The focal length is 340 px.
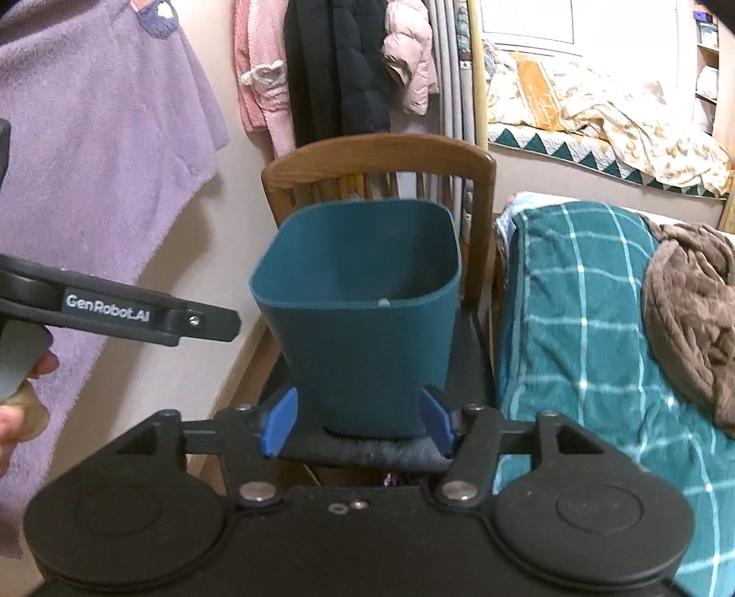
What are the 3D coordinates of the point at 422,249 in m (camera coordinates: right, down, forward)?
(0.089, -0.090, 0.479)

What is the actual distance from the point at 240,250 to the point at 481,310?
2.698 ft

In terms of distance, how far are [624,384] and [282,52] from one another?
4.106 ft

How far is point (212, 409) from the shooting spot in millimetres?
1029

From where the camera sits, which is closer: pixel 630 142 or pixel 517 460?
pixel 517 460

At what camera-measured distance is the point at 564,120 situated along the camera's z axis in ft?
3.881

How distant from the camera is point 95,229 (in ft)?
1.506

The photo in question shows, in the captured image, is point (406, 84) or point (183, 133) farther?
point (406, 84)

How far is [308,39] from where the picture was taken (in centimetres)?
72.9

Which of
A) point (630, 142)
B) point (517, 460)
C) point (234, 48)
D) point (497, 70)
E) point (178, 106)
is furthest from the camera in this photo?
point (497, 70)

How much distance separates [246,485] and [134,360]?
84.8cm

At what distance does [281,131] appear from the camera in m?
1.069

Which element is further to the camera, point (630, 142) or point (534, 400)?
point (630, 142)

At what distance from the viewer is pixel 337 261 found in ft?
1.714

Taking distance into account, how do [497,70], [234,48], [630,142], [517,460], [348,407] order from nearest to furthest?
[517,460] → [348,407] → [234,48] → [630,142] → [497,70]

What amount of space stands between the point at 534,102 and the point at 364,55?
96.3cm

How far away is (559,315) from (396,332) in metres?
0.313

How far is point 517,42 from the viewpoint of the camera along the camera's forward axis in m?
1.399

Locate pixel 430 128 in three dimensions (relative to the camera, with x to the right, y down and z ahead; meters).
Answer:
(0.304, -0.802, 1.318)

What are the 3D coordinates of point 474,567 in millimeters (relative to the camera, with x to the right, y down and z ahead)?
(17, 38, 38)

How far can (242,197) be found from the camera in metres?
1.114

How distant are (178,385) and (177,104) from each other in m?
0.748

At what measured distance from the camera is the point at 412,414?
0.442 meters
